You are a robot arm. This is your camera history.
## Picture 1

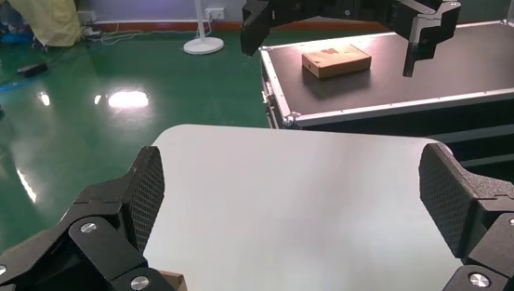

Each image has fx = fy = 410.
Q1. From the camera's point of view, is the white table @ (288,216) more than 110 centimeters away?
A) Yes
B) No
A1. B

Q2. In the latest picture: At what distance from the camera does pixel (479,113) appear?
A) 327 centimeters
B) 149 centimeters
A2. B

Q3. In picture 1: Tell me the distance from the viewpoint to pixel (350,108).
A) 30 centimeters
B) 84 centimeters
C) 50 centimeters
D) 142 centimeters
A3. D

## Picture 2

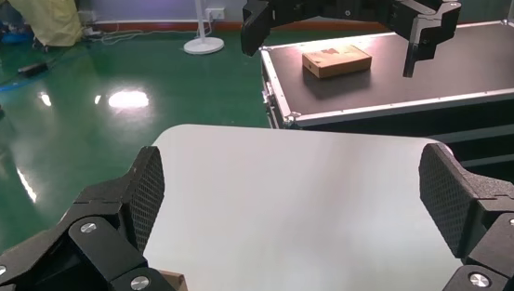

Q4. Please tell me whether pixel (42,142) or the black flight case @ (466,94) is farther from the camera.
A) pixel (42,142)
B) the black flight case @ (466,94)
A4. A

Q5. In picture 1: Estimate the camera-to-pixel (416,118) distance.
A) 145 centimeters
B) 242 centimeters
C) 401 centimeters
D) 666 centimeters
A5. A

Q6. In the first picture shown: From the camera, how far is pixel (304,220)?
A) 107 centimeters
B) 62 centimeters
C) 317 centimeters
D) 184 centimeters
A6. B

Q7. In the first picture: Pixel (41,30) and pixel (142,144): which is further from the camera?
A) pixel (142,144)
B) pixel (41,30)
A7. B

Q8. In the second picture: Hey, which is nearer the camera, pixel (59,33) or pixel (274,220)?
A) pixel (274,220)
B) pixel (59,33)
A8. A

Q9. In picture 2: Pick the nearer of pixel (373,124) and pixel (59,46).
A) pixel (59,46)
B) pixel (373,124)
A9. B

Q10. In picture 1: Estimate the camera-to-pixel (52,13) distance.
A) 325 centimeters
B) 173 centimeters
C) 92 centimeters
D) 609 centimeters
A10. A

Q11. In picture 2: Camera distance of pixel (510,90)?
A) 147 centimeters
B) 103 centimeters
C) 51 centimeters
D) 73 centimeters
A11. A

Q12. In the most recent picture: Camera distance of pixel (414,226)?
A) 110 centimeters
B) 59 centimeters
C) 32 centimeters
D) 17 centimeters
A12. B

